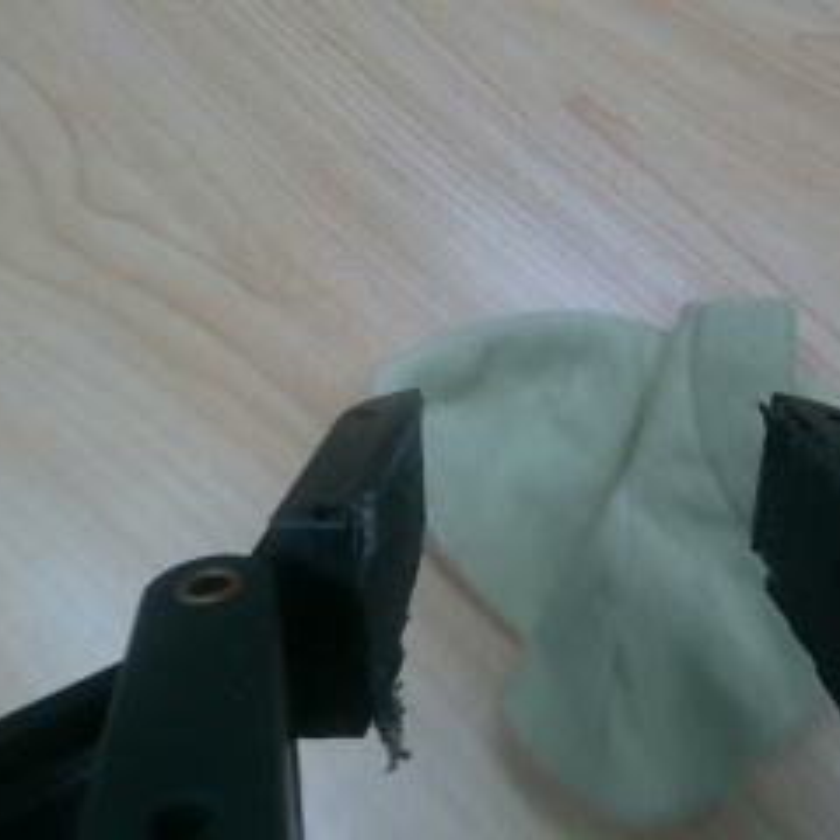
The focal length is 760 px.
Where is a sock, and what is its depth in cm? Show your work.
Location: (600, 596)
Endpoints: (601, 316), (777, 743)
Size in the image = √((777 − 601)² + (743 − 316)²) = 462 px
True size ≈ 8.9 cm
Distance from the camera = focal length × true size / size in the image = 760 × 8.9 / 462 = 14.6 cm
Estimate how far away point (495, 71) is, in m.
0.204
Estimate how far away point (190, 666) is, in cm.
6.0
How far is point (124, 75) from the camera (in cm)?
21.0
